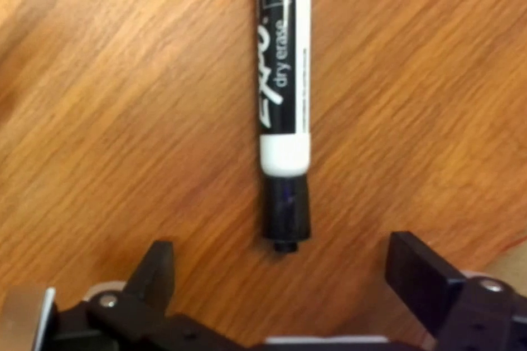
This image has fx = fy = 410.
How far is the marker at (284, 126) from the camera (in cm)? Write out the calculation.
True size ≈ 1.8 cm
Edge pixels: (258, 126), (309, 126)
Size in the image = 309 - 258 = 51 px
Distance from the camera = focal length * true size / size in the image = 410 * 1.8 / 51 = 14.5 cm
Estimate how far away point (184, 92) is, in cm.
14.8
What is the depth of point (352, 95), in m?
0.155
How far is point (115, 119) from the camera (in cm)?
14.7
